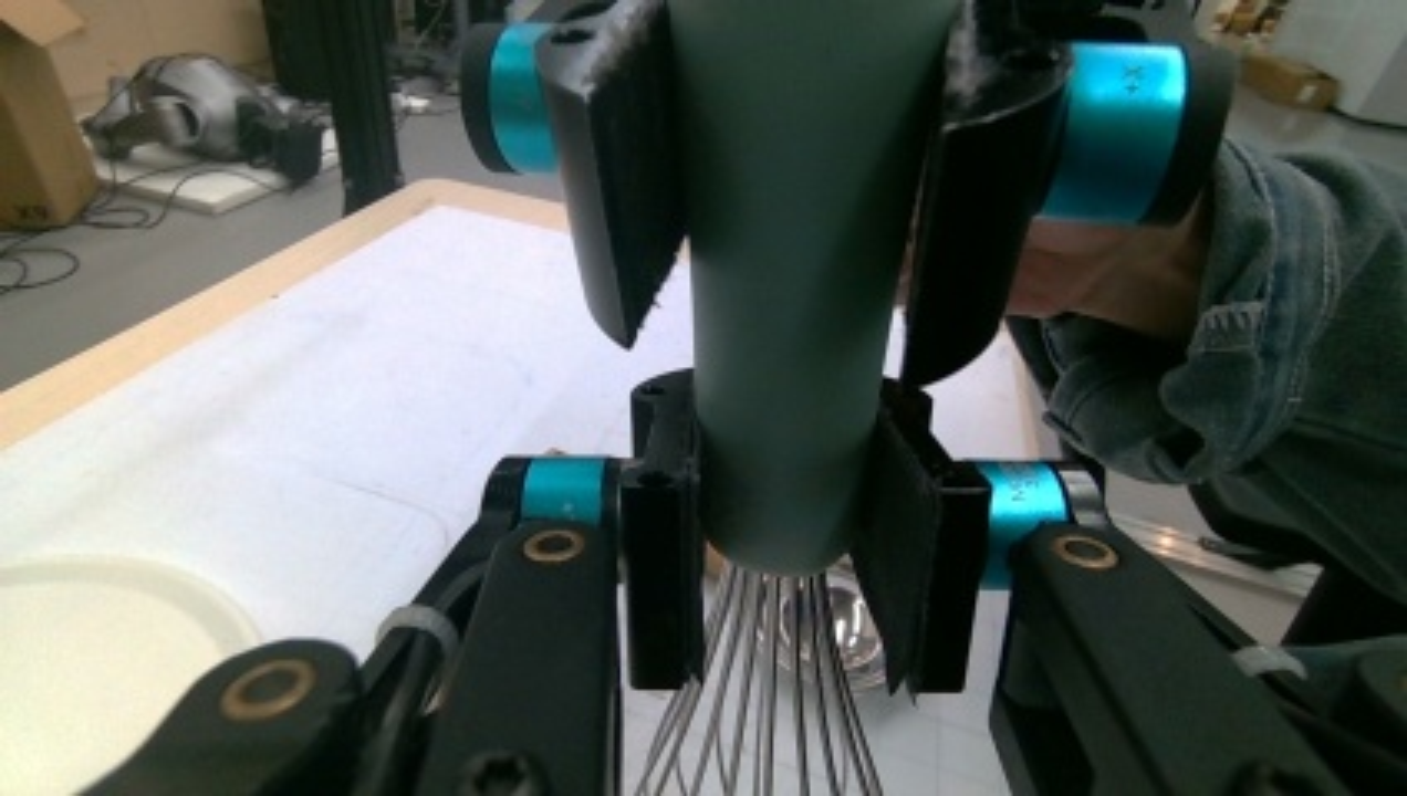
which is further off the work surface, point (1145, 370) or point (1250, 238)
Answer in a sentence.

Point (1250, 238) is higher.

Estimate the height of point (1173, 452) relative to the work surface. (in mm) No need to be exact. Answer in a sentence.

Its height is 132 mm.

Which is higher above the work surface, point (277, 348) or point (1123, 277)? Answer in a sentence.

Point (1123, 277) is higher.

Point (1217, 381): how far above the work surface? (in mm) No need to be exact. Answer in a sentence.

It's 163 mm up.

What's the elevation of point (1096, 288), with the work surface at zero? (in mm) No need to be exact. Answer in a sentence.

It's 182 mm up.

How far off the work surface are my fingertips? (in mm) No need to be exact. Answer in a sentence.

The drop is 192 mm.

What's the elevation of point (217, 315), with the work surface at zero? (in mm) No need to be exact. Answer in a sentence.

Its height is 0 mm.

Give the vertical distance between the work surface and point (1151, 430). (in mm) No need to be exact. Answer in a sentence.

It's 138 mm up.

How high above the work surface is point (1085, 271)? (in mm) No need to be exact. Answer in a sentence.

Its height is 189 mm.

